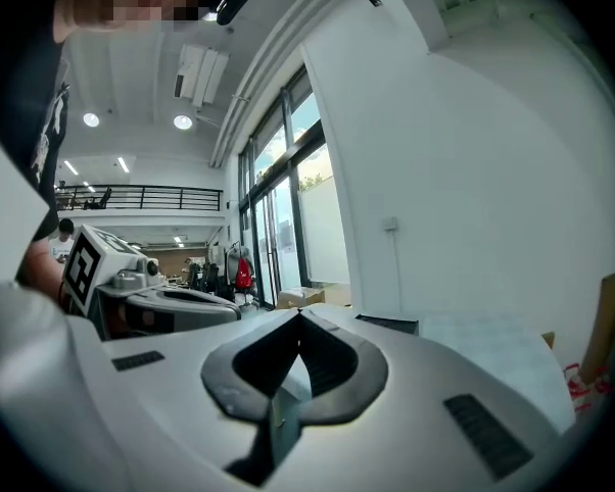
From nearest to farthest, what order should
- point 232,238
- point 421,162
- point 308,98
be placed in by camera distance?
point 421,162
point 308,98
point 232,238

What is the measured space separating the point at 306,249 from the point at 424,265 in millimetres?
1520

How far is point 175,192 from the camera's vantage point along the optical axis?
394.3 cm

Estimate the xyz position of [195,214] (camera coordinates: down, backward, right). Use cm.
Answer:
(-98.6, -426.7, -363.2)

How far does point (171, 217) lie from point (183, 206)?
555 millimetres

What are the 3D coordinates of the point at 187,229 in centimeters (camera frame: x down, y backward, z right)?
(-57.6, -471.1, -435.9)

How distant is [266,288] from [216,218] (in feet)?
10.812

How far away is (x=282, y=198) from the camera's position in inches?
100.70

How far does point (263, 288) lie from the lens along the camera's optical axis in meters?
3.299

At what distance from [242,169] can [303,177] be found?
3.190m

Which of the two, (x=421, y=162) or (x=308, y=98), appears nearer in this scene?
(x=421, y=162)

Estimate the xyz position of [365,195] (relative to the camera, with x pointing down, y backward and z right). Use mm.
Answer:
(-374, -1078, 432)

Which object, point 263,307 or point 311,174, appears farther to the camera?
point 263,307

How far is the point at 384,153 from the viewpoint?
3.019 feet

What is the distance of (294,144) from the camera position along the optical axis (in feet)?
6.716

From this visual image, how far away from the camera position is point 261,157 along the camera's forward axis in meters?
3.328

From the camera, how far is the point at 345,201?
119.5 centimetres

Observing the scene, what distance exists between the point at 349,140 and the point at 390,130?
360 millimetres

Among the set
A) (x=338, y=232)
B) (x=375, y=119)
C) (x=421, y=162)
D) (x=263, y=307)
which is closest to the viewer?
(x=421, y=162)

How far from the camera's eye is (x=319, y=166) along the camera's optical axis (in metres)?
1.886

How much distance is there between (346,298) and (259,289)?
2.222m

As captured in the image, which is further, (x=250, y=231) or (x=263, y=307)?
(x=250, y=231)

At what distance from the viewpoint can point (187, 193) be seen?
13.840 feet
